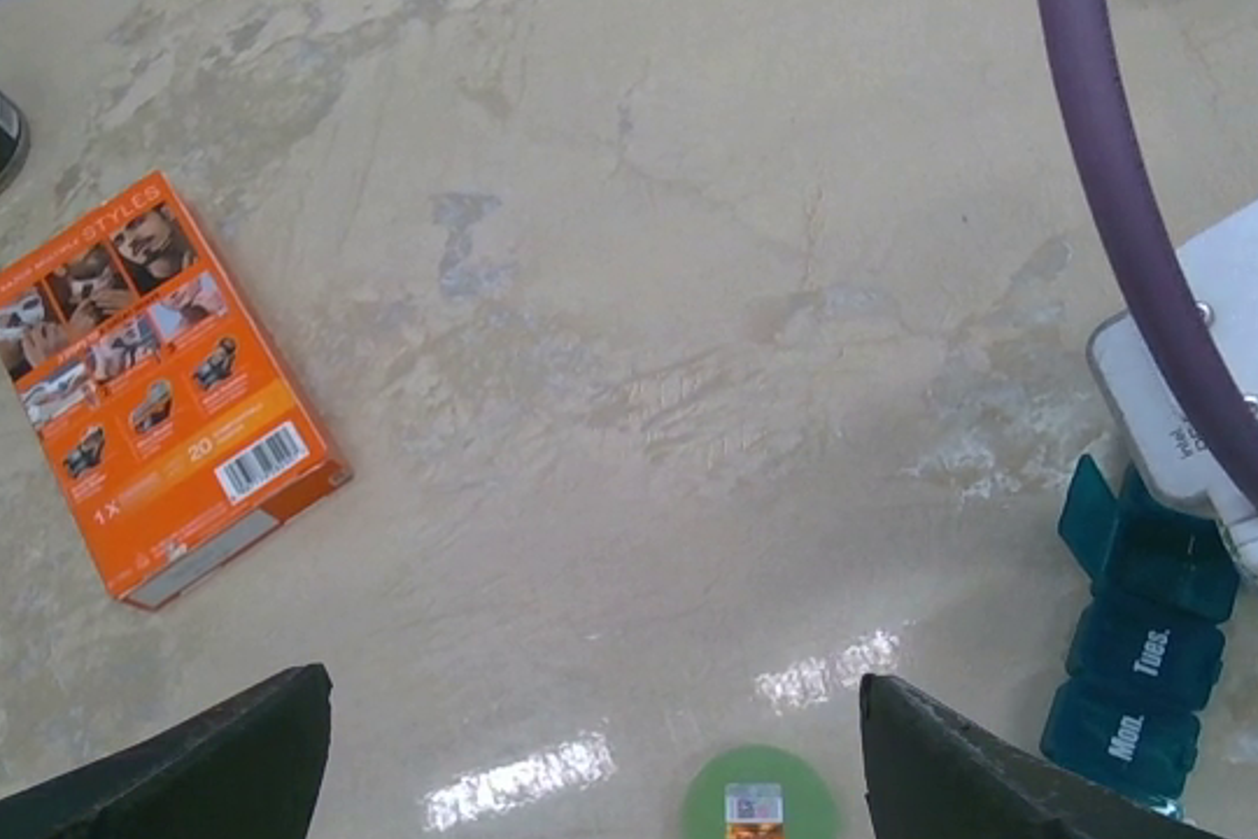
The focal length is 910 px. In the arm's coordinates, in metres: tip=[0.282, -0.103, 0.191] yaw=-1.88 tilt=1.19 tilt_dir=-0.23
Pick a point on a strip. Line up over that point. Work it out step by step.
Strip: at (1140, 651)
Where the gripper would land: (696, 777)
Offset right in the picture ≈ 0.142 m
Offset up in the picture ≈ 0.036 m
Picture right, in the arm's axes = (cos(yaw), sin(yaw)) = (cos(-1.88), sin(-1.88)) = (-0.304, -0.953)
Picture up, in the arm's axes = (-sin(yaw), cos(yaw)) = (0.953, -0.304)
Move = offset right × picture right + offset up × picture up = 0.142 × (-0.304, -0.953) + 0.036 × (0.953, -0.304) = (-0.009, -0.146) m
New position = tip + move = (0.282, -0.103) + (-0.009, -0.146) = (0.273, -0.249) m
Length of the move = √((-0.009)² + (-0.146)²) = 0.146 m
Lined up to begin with (within 0.02 m)? 0.146 ≥ 0.02, so no
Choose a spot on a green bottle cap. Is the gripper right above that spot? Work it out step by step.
Green bottle cap: at (758, 826)
Where the gripper would land: (696, 777)
Offset right in the picture ≈ 0.020 m
Offset up in the picture ≈ -0.016 m
Picture right, in the arm's axes = (cos(yaw), sin(yaw)) = (cos(-1.88), sin(-1.88)) = (-0.304, -0.953)
Picture up, in the arm's axes = (-sin(yaw), cos(yaw)) = (0.953, -0.304)
Move = offset right × picture right + offset up × picture up = 0.020 × (-0.304, -0.953) + (-0.016) × (0.953, -0.304) = (-0.021, -0.014) m
New position = tip + move = (0.282, -0.103) + (-0.021, -0.014) = (0.261, -0.117) m
Length of the move = √((-0.021)² + (-0.014)²) = 0.025 m
Lined up (within 0.02 m)? 0.025 ≥ 0.02, so no
